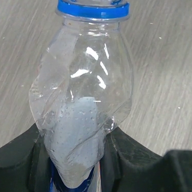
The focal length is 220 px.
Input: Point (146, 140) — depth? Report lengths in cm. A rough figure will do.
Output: 26 centimetres
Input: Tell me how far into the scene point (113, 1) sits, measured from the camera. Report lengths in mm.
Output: 81 millimetres
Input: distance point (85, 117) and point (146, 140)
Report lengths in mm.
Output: 192 millimetres
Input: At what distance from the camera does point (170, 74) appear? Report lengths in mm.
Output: 280 millimetres
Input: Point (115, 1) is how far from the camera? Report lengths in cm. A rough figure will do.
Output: 8 centimetres
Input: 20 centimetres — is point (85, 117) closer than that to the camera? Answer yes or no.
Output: yes
